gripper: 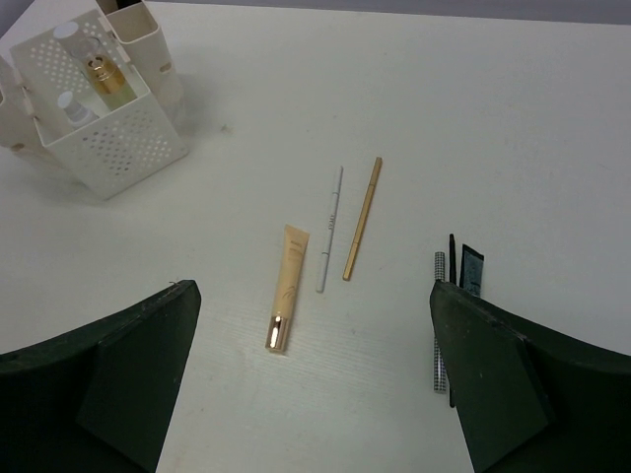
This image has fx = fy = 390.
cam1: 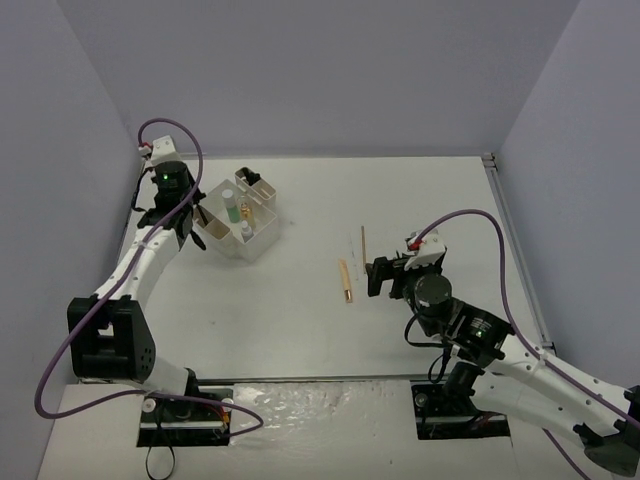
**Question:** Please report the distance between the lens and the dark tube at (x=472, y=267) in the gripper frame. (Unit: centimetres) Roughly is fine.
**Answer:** Approx. 36 centimeters.

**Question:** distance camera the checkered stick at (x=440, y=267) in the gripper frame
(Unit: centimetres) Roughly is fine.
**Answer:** Approx. 37 centimeters.

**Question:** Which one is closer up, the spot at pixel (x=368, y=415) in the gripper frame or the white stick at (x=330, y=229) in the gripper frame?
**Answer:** The spot at pixel (x=368, y=415) in the gripper frame.

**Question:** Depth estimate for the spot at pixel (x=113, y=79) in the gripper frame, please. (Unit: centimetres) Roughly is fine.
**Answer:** Approx. 44 centimeters.

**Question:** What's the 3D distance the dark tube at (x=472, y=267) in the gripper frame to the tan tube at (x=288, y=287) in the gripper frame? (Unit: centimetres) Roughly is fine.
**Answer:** Approx. 17 centimeters.

